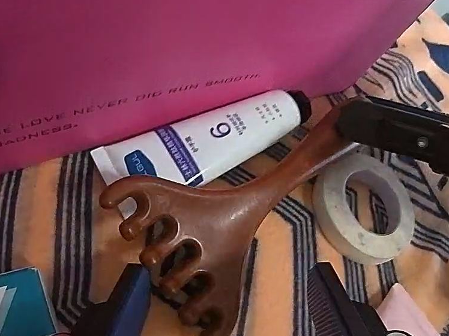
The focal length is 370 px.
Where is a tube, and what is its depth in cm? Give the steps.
Location: (193, 151)
Edge pixels: (196, 116), (216, 177)
Span in pixels = √((216 − 196)² + (177 − 116)²) = 64 px
True span ≈ 2.8 cm
Depth = focal length × true span / span in pixels = 370 × 2.8 / 64 = 16.2 cm
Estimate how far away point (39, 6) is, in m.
0.07
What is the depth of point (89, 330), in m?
0.08
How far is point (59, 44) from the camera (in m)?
0.09
